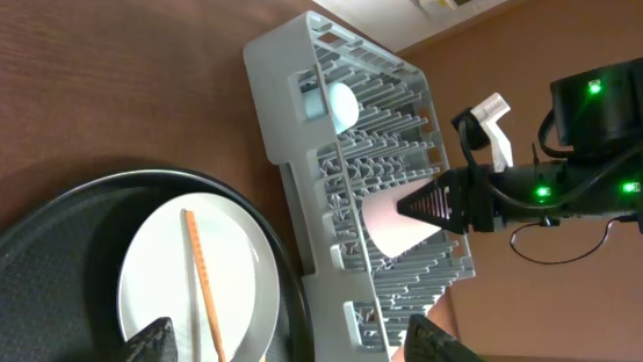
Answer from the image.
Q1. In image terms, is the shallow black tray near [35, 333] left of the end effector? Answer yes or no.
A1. Yes

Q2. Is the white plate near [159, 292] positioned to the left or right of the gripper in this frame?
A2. left

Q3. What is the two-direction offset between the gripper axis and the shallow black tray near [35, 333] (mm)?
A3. left: 176 / down: 121

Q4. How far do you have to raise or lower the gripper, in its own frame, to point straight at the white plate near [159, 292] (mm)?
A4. down: 145

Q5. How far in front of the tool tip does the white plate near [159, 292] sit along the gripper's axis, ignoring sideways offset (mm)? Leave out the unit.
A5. 192

